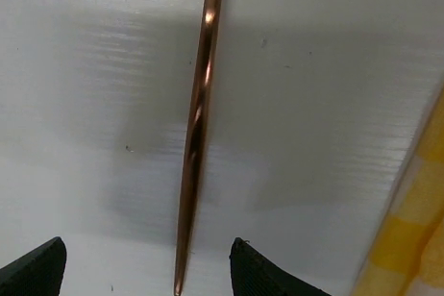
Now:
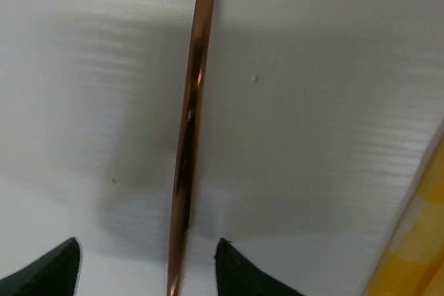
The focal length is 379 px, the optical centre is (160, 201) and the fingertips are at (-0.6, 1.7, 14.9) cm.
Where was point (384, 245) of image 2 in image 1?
[385, 209]
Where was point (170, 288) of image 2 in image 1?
[178, 263]
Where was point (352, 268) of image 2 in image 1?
[354, 234]
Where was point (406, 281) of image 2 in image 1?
[405, 242]
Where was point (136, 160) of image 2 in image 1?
[147, 132]
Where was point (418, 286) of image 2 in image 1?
[417, 247]
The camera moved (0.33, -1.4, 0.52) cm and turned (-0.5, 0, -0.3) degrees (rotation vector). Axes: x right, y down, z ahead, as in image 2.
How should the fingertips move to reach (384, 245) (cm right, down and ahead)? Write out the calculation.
In image 1: (385, 209)
Lens distortion: small
With the camera's turn undone = (385, 209) rotated by (0.5, 0, 0.3) degrees = (385, 207)
Disparity in y = 207 - 245 = -38 px
Pixels from centre = 207 - 201 = 6 px
Depth = (focal length * move down - pixels from centre * move ahead) / disparity = (379 * (-1.4) - 6 * 0.52) / (-38) = (-530.6 - 3.12) / (-38) = -533.72 / (-38) = 14.0 cm
Right of the camera ≈ 8.4 cm
Down from the camera ≈ 1.7 cm
Offset = (right, down, depth) - fingertips = (8.4, 1.7, 14.0) - (-0.6, 1.7, 14.9) = (9.0, 0.0, -0.9) cm
Would closing now pinch that exact spot? no
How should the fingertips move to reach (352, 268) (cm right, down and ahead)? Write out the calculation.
In image 1: (354, 234)
Lens distortion: small
With the camera's turn undone = (354, 234) rotated by (0.5, 0, 0.3) degrees = (354, 232)
Disparity in y = 232 - 268 = -36 px
Pixels from centre = 232 - 201 = 31 px
Depth = (focal length * move down - pixels from centre * move ahead) / disparity = (379 * (-1.4) - 31 * 0.52) / (-36) = (-530.6 - 16.12) / (-36) = -546.72 / (-36) = 15.2 cm
Right of the camera = (x - centre x) * depth / focal length = (352 - 160) * 15.2 / 379 = 7.7 cm
Down from the camera = (y - centre y) * depth / focal length = (268 - 201) * 15.2 / 379 = 2.7 cm
Offset = (right, down, depth) - fingertips = (7.7, 2.7, 15.2) - (-0.6, 1.7, 14.9) = (8.3, 1.0, 0.3) cm
Would closing now pinch that exact spot? no
